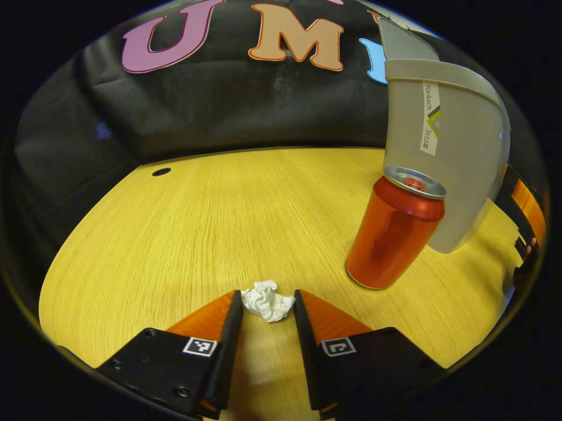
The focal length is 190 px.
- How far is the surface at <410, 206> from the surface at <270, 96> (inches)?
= 18.5
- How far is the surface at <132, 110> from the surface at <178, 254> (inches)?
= 18.3
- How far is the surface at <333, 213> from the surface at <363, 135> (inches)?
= 18.6
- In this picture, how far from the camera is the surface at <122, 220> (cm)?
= 20.9
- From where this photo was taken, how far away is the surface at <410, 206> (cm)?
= 9.5
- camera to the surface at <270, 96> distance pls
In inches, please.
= 16.0
